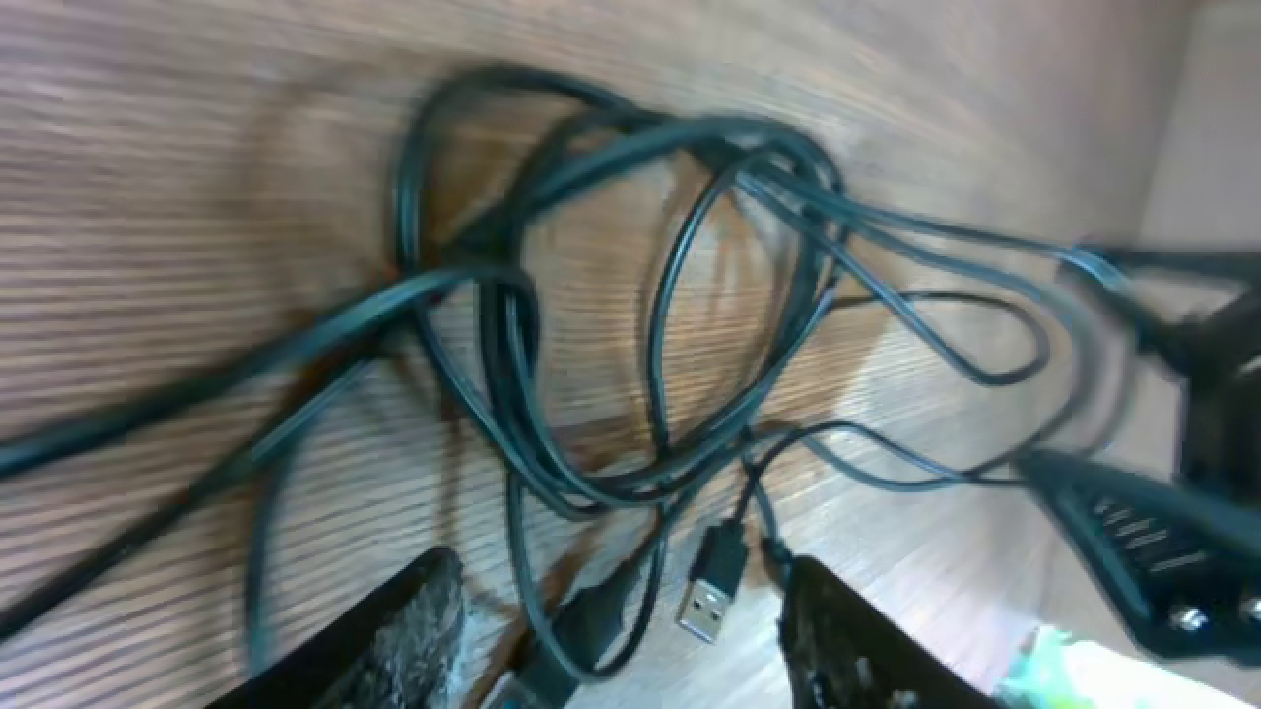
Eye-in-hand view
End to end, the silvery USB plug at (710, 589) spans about 0.037 meters.
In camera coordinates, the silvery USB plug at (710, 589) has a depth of 0.186 meters.
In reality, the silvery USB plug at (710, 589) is 0.015 meters wide.
